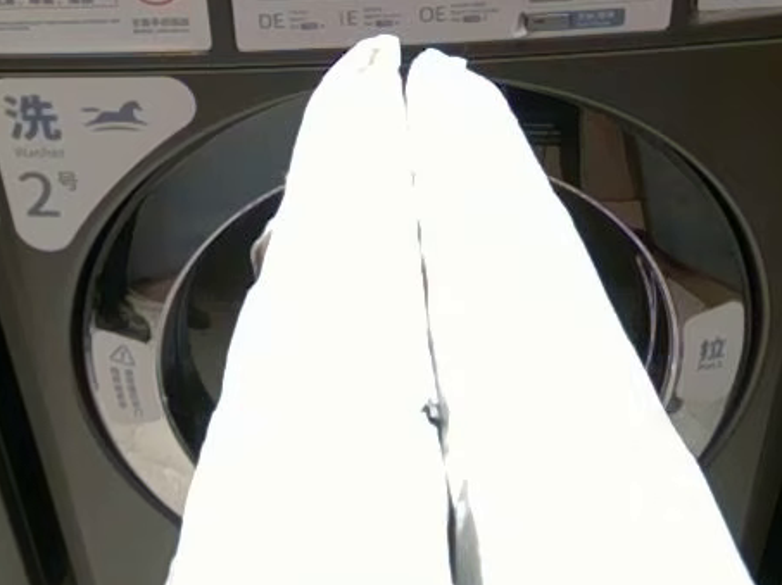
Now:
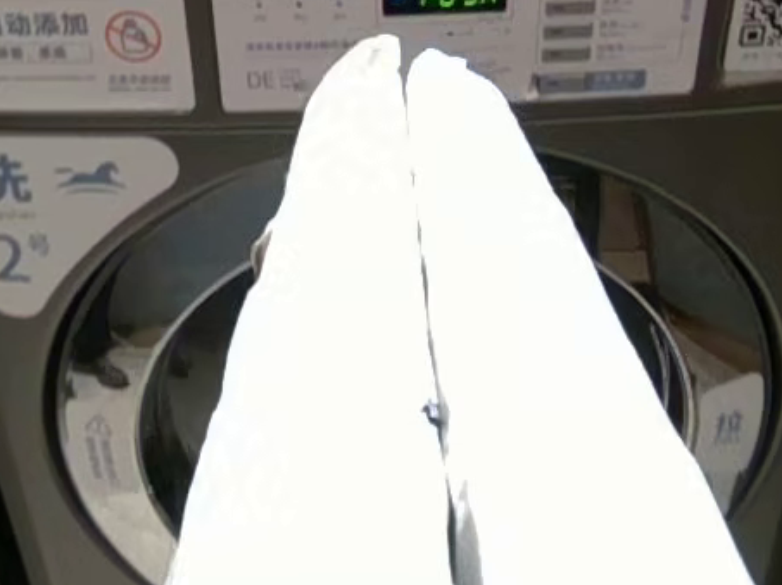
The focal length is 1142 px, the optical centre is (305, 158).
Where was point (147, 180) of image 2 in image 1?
[168, 117]
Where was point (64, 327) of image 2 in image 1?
[91, 259]
